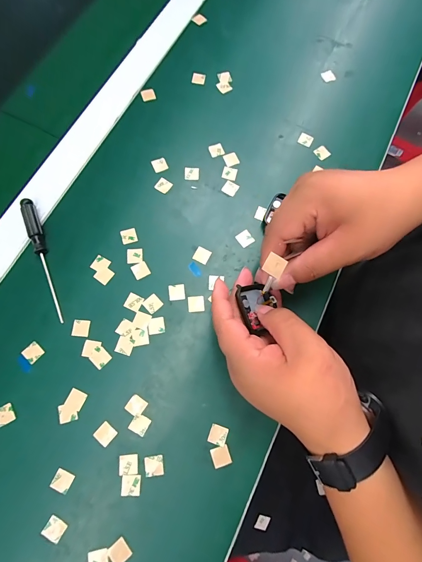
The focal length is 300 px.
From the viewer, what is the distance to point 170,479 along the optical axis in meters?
0.26

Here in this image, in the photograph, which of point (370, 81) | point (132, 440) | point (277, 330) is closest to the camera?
point (277, 330)

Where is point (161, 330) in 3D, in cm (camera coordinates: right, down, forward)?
(-4.8, 4.7, 28.9)

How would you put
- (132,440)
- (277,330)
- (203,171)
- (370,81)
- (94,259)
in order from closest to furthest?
1. (277,330)
2. (132,440)
3. (94,259)
4. (203,171)
5. (370,81)

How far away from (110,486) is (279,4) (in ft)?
1.99

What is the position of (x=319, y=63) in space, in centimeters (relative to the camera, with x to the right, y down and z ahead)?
(14.1, -28.3, 39.2)

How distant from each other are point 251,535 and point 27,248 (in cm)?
39.4

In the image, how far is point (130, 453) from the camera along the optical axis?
0.26m

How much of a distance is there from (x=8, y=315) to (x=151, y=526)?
0.734 feet

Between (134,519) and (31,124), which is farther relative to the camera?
(31,124)

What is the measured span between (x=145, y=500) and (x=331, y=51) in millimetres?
548

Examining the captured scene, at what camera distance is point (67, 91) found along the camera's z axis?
410 millimetres

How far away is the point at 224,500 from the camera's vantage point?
255mm

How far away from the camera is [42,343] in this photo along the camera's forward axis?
0.929ft

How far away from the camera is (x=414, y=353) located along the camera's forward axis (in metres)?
0.23

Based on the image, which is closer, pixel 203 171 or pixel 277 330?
pixel 277 330

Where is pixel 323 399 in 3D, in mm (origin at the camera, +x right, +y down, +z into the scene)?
(77, 81, 205)

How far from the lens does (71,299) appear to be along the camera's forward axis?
29.5 centimetres

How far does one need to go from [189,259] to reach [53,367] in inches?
6.41

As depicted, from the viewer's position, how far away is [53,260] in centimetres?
30.2

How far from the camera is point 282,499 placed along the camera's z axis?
1.151 feet

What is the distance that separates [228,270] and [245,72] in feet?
0.86

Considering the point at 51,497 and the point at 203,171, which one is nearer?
the point at 51,497
